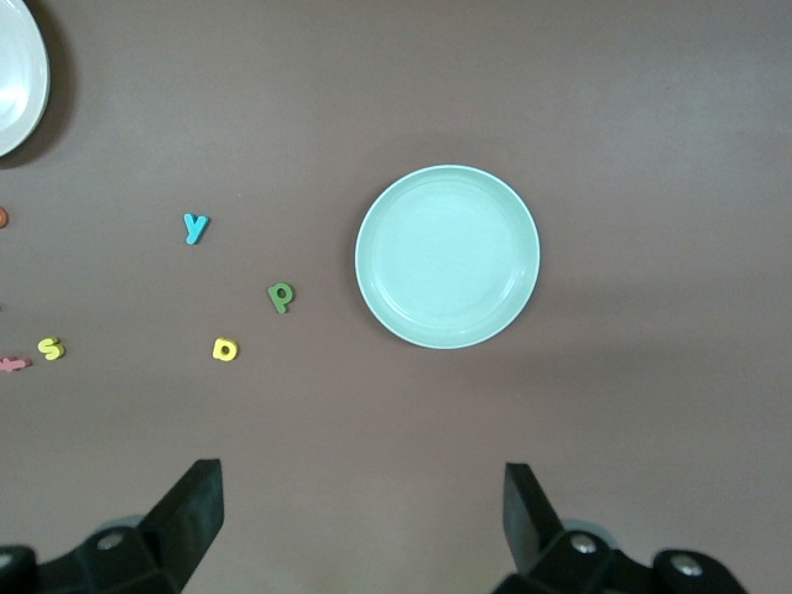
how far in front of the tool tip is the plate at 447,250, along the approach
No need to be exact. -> Roughly 379 mm ahead of the tips.
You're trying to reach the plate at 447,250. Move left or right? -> Right, no doubt.
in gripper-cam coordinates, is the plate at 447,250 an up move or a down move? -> Nudge it up.
